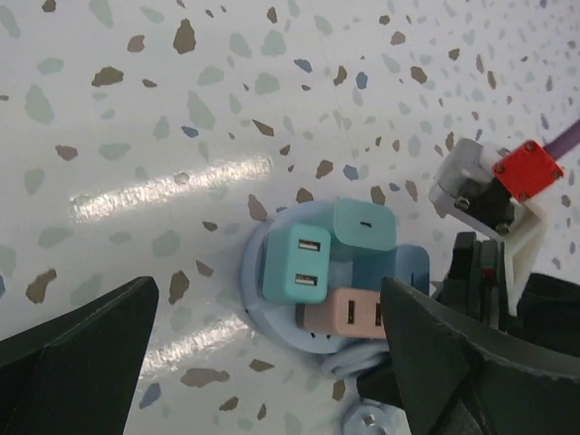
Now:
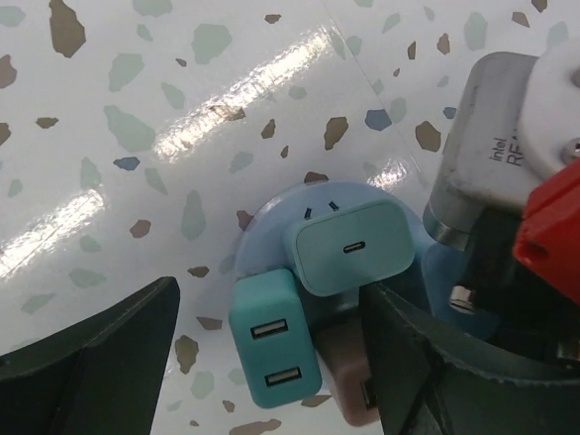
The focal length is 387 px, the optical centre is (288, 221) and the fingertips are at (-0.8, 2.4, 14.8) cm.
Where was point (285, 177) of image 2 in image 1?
[286, 185]
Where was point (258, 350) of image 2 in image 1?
[298, 255]
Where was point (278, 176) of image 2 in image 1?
[282, 182]
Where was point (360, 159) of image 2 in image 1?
[335, 193]
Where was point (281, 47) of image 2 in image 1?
[306, 105]
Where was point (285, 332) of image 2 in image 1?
[317, 252]
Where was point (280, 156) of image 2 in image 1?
[287, 169]
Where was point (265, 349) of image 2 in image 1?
[302, 257]
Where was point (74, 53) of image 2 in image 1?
[184, 53]
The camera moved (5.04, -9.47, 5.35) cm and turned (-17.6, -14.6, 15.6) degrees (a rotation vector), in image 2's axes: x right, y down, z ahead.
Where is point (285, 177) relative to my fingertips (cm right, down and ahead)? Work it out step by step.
Same point in image 1: (286, 185)
Lens distortion: small
With the camera's turn undone = (286, 185) rotated by (17.6, 14.6, -15.6) degrees = (362, 43)
Parallax in y = 43 - 177 = -134 px
Pixels from centre = 43 - 221 = -178 px
Depth = (focal length * move down - pixels from centre * move ahead) / parallax = (387 * (-9.47) - (-178) * 5.35) / (-134) = (-3664.89 - (-952.3)) / (-134) = -2712.59 / (-134) = 20.2 cm
Right of the camera = (x - centre x) * depth / focal length = (285 - 288) * 20.2 / 387 = -0.2 cm
Down from the camera = (y - centre y) * depth / focal length = (177 - 221) * 20.2 / 387 = -2.3 cm
Offset = (right, down, depth) - fingertips = (-0.2, -2.3, 20.2) - (-0.8, 2.4, 14.8) = (0.6, -4.7, 5.4) cm
Would the fingertips close on that exact spot? no
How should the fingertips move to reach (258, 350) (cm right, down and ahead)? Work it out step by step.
Same point in image 1: (298, 255)
Lens distortion: small
With the camera's turn undone = (298, 255) rotated by (17.6, 14.6, -15.6) degrees = (393, 116)
Parallax in y = 116 - 350 = -234 px
Pixels from centre = 116 - 221 = -105 px
Depth = (focal length * move down - pixels from centre * move ahead) / parallax = (387 * (-9.47) - (-105) * 5.35) / (-234) = (-3664.89 - (-561.75)) / (-234) = -3103.14 / (-234) = 13.3 cm
Right of the camera = (x - centre x) * depth / focal length = (258 - 288) * 13.3 / 387 = -1.0 cm
Down from the camera = (y - centre y) * depth / focal length = (350 - 221) * 13.3 / 387 = 4.4 cm
Offset = (right, down, depth) - fingertips = (-1.0, 4.4, 13.3) - (-0.8, 2.4, 14.8) = (-0.2, 2.0, -1.5) cm
Would the fingertips close on that exact spot? maybe
